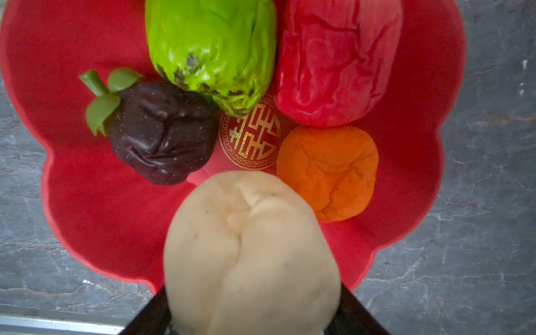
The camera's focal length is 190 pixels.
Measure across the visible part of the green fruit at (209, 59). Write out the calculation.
Real span: about 5.9 cm
Edge pixels: (150, 59), (275, 59)
Apparent span = 275 - 150 = 125 px
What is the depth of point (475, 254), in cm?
22.3
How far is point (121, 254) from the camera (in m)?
0.12
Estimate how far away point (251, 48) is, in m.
0.09
